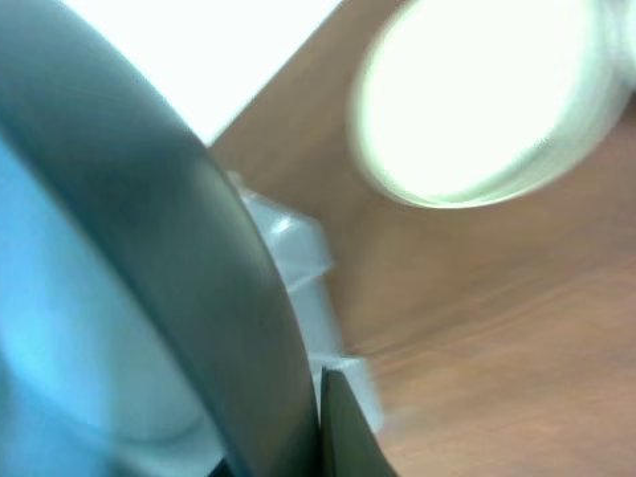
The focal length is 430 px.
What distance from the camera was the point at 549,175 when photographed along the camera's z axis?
0.339 metres

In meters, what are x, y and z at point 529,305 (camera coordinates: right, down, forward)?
(0.161, 0.051, 0.337)

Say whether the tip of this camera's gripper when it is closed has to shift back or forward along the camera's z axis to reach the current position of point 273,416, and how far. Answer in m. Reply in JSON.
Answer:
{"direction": "back", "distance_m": 0.031}

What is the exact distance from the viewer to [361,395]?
42.0cm

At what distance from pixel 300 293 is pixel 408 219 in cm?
13.6

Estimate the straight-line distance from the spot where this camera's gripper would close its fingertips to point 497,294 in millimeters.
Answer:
298

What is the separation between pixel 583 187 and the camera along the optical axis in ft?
1.062

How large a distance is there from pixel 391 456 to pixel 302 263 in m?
0.203

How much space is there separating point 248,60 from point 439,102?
0.882ft

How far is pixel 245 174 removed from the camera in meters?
0.579

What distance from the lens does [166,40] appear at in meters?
0.486

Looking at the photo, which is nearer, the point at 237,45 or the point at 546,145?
the point at 546,145

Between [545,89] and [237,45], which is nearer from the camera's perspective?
[545,89]

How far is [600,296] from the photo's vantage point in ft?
1.011

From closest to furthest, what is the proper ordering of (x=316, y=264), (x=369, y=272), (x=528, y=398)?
(x=528, y=398)
(x=369, y=272)
(x=316, y=264)

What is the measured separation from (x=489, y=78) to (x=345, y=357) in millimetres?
290

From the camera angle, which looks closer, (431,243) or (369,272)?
(431,243)

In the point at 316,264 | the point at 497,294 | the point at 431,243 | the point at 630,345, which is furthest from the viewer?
the point at 316,264

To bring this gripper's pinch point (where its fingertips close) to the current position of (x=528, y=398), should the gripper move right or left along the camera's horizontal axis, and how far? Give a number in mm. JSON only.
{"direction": "right", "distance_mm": 162}

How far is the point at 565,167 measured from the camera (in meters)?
0.333

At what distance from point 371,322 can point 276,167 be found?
0.233 m

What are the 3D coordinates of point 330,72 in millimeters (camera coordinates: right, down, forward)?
(14, -194, 502)

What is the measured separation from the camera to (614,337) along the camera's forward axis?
0.986 ft

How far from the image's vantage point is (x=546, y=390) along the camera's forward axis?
12.67 inches

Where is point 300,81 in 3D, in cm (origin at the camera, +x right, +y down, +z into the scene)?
(-2.3, -19.5, 53.4)

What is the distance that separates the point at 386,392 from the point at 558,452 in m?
0.141

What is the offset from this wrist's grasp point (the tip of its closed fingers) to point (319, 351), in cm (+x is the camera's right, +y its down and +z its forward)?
(0.7, 7.7, 33.1)
